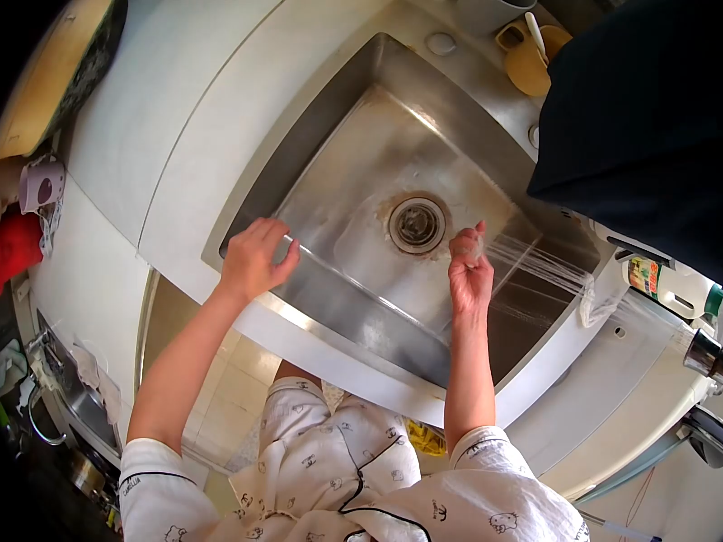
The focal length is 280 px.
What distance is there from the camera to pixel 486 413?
32.8cm

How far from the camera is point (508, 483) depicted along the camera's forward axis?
0.172m

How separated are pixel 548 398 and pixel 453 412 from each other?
32.1 centimetres

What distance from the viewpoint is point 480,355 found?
1.160 feet

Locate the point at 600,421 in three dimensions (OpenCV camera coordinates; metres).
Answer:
(0.490, 0.327, 0.352)

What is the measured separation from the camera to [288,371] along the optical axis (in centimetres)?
65.0

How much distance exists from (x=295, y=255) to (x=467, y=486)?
33.2 centimetres

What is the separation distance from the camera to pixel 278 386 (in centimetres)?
58.3

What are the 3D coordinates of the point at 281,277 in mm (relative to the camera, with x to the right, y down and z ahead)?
(-102, 9, 342)

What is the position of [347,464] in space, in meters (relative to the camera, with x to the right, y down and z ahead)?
(-0.035, 0.327, 0.386)

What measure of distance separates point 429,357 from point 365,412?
0.638 ft

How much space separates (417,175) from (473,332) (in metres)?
0.294

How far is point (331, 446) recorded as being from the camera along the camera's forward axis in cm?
41.7

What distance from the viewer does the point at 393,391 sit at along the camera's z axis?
1.391ft

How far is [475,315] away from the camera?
1.204 feet

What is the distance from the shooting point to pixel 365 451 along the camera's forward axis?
44.4 cm
